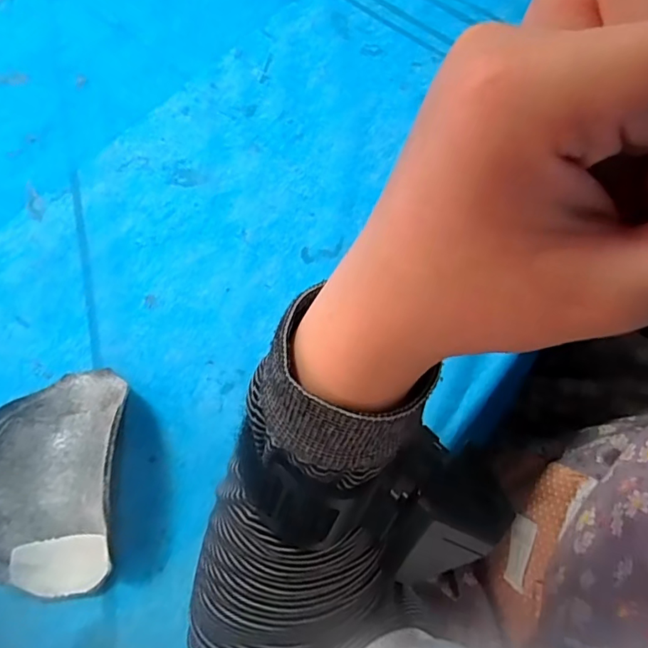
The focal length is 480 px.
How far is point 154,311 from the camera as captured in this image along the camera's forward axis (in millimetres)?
414

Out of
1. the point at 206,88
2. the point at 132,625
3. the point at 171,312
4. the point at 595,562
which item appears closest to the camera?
the point at 595,562

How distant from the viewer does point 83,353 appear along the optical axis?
411 mm

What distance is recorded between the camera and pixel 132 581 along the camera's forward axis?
357mm

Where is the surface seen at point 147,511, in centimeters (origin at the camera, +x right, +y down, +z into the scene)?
(-11.6, 12.2, 36.5)

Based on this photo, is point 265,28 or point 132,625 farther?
point 265,28

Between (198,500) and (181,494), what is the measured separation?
0.013 meters

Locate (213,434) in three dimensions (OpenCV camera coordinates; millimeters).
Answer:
(-76, 75, 377)

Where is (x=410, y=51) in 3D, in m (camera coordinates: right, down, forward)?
(0.090, -0.284, 0.459)

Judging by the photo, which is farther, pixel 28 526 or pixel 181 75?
pixel 181 75

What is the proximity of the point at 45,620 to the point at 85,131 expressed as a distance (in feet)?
1.317

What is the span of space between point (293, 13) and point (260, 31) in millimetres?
42

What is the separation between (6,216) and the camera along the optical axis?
1.518 ft

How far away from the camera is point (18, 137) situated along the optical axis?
490 millimetres

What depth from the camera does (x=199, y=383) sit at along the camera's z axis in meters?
0.389

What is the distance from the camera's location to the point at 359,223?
1.335 ft

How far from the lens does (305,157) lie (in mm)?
436

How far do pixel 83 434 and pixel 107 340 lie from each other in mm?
71

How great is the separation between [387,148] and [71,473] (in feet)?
1.164

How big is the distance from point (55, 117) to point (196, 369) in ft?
1.024

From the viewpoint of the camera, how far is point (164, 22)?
0.511m

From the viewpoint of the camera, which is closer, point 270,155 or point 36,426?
point 36,426

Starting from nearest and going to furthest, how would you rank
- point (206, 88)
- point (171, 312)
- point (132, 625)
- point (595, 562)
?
point (595, 562), point (132, 625), point (171, 312), point (206, 88)
